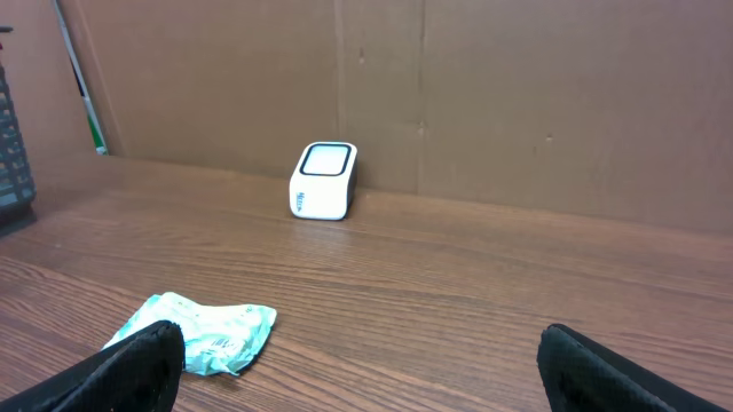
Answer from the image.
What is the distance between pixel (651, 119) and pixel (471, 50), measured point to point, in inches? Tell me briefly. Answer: The distance of pixel (651, 119) from pixel (471, 50) is about 10.0 in.
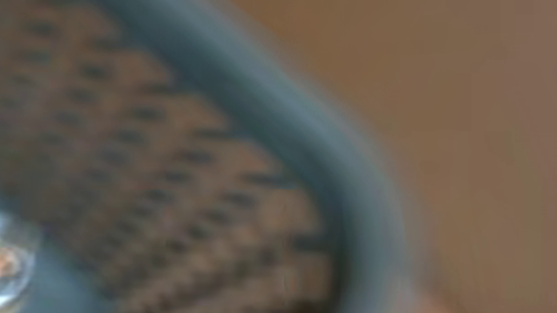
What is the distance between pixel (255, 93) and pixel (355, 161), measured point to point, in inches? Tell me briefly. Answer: The distance of pixel (255, 93) from pixel (355, 161) is about 2.1 in.
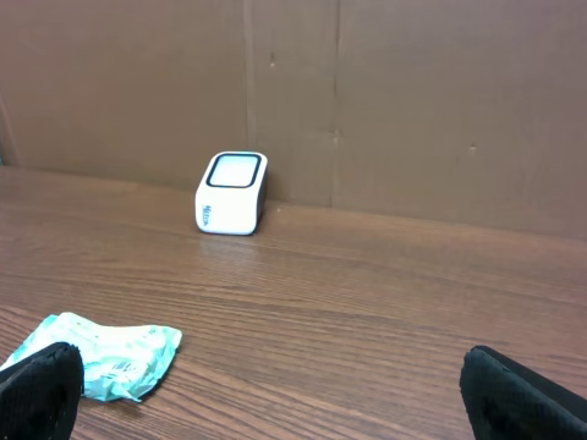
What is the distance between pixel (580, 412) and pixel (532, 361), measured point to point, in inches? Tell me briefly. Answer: The distance of pixel (580, 412) from pixel (532, 361) is about 13.5 in.
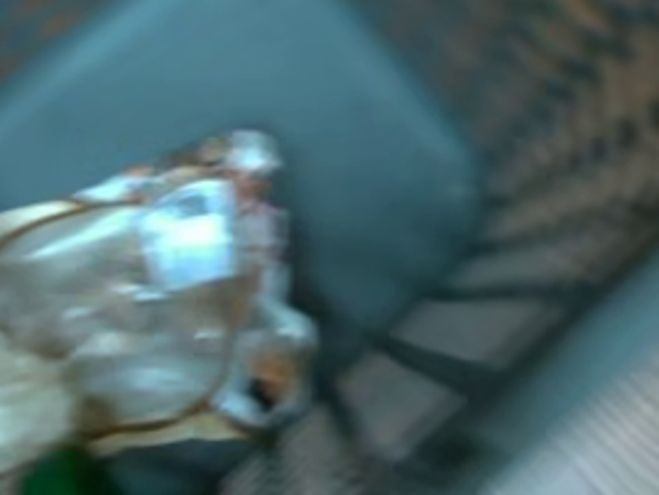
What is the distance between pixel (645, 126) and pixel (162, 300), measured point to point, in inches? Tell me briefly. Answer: The distance of pixel (645, 126) from pixel (162, 300) is about 9.6 in.
